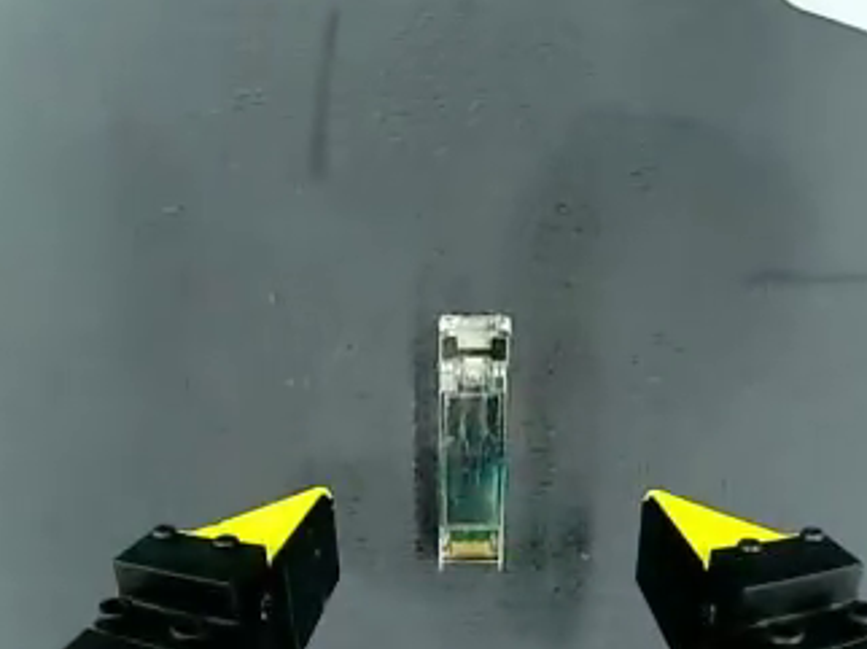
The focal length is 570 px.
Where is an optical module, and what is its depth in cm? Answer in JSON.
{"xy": [475, 480], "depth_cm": 11.7}
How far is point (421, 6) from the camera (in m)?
0.123
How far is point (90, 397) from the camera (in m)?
0.113
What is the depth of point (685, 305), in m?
0.126
